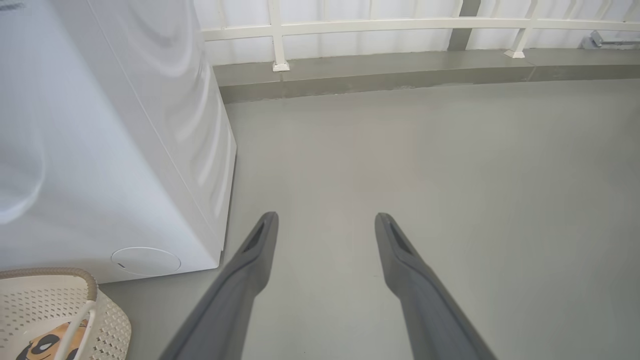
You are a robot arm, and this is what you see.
What distance separates the low grey kerb at pixel (375, 70) from the camera? Tell me briefly.
Answer:
105.4 centimetres, roughly.
Which is the more faraway one, the white railing at pixel (400, 24) or the smooth grey floor at pixel (449, 165)? Tell me briefly.
Answer:
Probably the white railing.
How far apart are the smooth grey floor at pixel (449, 165) and the low grey kerb at pixel (375, 70) in real space, point to point? Tell me briefly.
Answer:
My estimate is 58.6 centimetres.
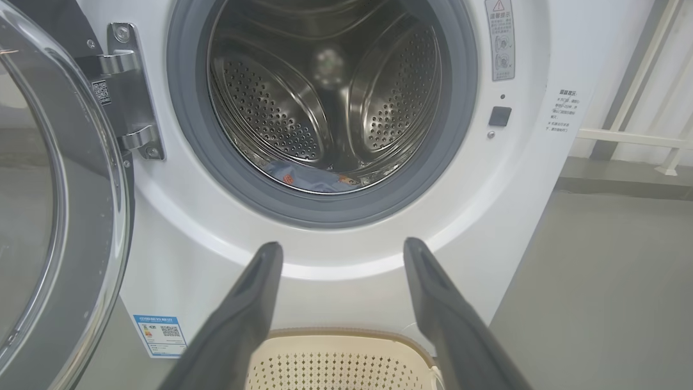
What distance separates the spot at pixel (566, 241) from the camera? Tell me briefly.
Answer:
96.0 centimetres, roughly.
Which is the more faraway one, the spot at pixel (509, 278) or the spot at pixel (189, 81)? Tell me briefly.
Answer:
Probably the spot at pixel (509, 278).
How far apart are the spot at pixel (515, 46) and the spot at pixel (475, 273) in real space, point to point? Tell me briefly.
Answer:
My estimate is 30.0 centimetres.
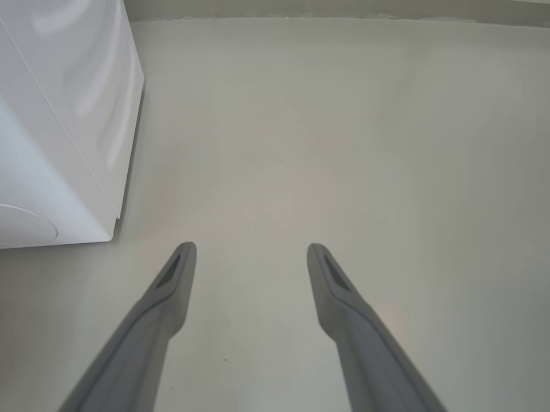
What distance separates the round cap at pixel (6, 223) from the camera? Tell me briefly.
Answer:
30.2 centimetres, roughly.
Which is the more faraway one, the spot at pixel (392, 311) or the spot at pixel (189, 375)? Tell me briefly.
Answer:
Probably the spot at pixel (392, 311).
How far apart are the round cap at pixel (6, 223) and the spot at pixel (392, 311) in real space, point to point? Tell me briefly.
Answer:
My estimate is 51.2 centimetres.
